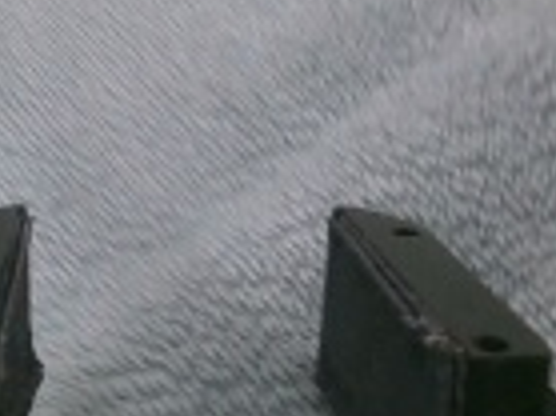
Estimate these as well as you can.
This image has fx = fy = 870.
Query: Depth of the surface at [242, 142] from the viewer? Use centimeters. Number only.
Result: 15.6
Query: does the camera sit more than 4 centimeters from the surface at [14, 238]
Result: yep
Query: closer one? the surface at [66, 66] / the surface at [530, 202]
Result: surface at [530, 202]
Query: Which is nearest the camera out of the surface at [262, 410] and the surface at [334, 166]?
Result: surface at [262, 410]
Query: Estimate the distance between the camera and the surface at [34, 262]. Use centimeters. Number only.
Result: 14.8
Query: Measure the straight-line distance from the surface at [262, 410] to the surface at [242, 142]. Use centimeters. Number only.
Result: 5.0
